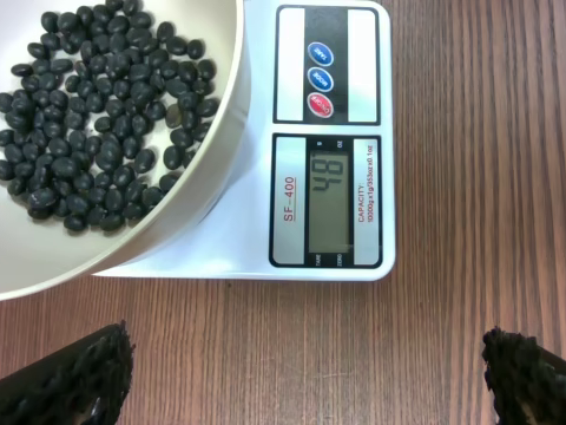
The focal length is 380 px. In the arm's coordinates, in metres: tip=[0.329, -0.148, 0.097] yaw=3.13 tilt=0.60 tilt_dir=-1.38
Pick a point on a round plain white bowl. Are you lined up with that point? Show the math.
Round plain white bowl: pixel (8, 255)
Where the gripper would land if lowered straight down: (343, 305)
Offset right in the picture ≈ -0.136 m
Offset up in the picture ≈ 0.023 m
Picture right, in the arm's axes = (cos(yaw), sin(yaw)) = (cos(3.13), sin(3.13)) = (-1.000, 0.012)
Picture up, in the arm's axes = (-sin(yaw), cos(yaw)) = (-0.012, -1.000)
Move = offset right · picture right + offset up · picture up = -0.136 · (-1.000, 0.012) + 0.023 · (-0.012, -1.000) = (0.136, -0.025) m
Target = tip + move = (0.329, -0.148) + (0.136, -0.025) = (0.465, -0.173) m
Length of the move = √(0.136² + (-0.025)²) = 0.138 m
Lined up (within 0.02 m)? 0.138 ≥ 0.02, so no
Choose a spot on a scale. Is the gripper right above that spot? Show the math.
Scale: pixel (297, 224)
Where the gripper would land if lowered straight down: (343, 305)
Offset right in the picture ≈ -0.021 m
Offset up in the picture ≈ 0.041 m
Picture right, in the arm's axes = (cos(yaw), sin(yaw)) = (cos(3.13), sin(3.13)) = (-1.000, 0.012)
Picture up, in the arm's axes = (-sin(yaw), cos(yaw)) = (-0.012, -1.000)
Move = offset right · picture right + offset up · picture up = -0.021 · (-1.000, 0.012) + 0.041 · (-0.012, -1.000) = (0.021, -0.041) m
Target = tip + move = (0.329, -0.148) + (0.021, -0.041) = (0.350, -0.189) m
Length of the move = √(0.021² + (-0.041)²) = 0.046 m
Lined up (within 0.02 m)? 0.046 ≥ 0.02, so no
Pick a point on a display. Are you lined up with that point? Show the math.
Display: pixel (329, 163)
Where the gripper would land if lowered straight down: (343, 305)
Offset right in the picture ≈ -0.007 m
Offset up in the picture ≈ 0.073 m
Picture right, in the arm's axes = (cos(yaw), sin(yaw)) = (cos(3.13), sin(3.13)) = (-1.000, 0.012)
Picture up, in the arm's axes = (-sin(yaw), cos(yaw)) = (-0.012, -1.000)
Move = offset right · picture right + offset up · picture up = -0.007 · (-1.000, 0.012) + 0.073 · (-0.012, -1.000) = (0.006, -0.073) m
Target = tip + move = (0.329, -0.148) + (0.006, -0.073) = (0.335, -0.221) m
Length of the move = √(0.006² + (-0.073)²) = 0.073 m
Lined up (within 0.02 m)? 0.073 ≥ 0.02, so no
